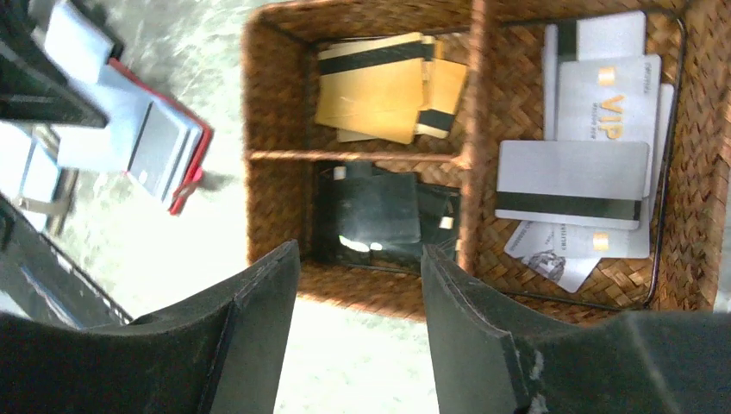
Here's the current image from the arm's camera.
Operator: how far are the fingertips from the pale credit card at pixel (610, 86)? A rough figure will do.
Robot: Around 20 centimeters, I'd say.
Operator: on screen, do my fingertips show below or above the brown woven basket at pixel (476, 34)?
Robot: In the photo, the fingertips are below the brown woven basket at pixel (476, 34).
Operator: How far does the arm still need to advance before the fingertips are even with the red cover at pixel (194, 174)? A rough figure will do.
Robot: 19 centimeters forward.
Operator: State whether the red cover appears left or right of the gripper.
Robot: Left, no doubt.
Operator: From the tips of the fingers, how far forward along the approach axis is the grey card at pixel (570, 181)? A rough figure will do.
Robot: 9 centimeters in the pointing direction.
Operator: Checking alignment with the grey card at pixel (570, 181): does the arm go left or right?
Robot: From what I can see, right.
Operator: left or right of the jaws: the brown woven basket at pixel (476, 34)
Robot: The answer is right.
